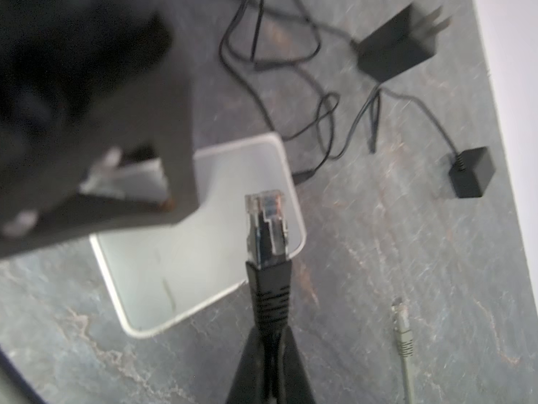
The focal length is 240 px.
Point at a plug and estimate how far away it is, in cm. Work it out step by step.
Location: (402, 44)
Edges: (387, 21), (419, 63)
Span in the image = sqrt((419 - 387)^2 + (63 - 21)^2) = 53 px
True span ≈ 3.9 cm
Distance = focal length * true span / span in the image = 240 * 3.9 / 53 = 17.7 cm
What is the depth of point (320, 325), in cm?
18.3
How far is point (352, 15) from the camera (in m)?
0.215
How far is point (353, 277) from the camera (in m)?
0.202
